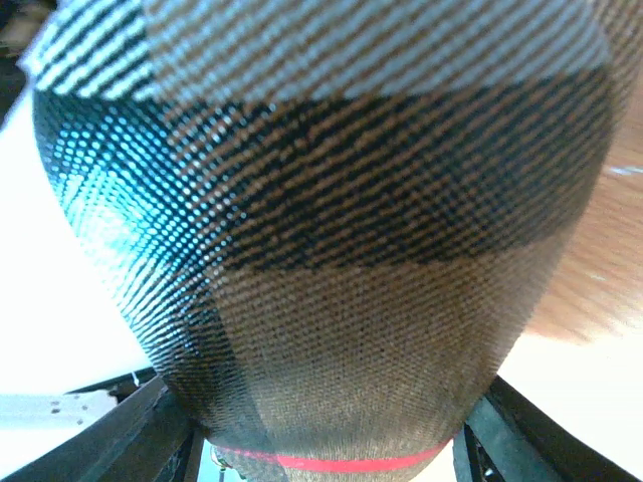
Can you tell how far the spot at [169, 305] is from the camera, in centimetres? About 6.1 centimetres
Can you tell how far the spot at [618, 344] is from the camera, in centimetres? About 12.9 centimetres
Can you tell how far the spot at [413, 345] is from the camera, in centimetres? About 6.3 centimetres
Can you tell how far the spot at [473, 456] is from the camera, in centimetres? About 8.2 centimetres
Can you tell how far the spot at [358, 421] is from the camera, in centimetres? About 7.4 centimetres
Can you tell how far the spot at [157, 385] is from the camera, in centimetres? About 7.7 centimetres
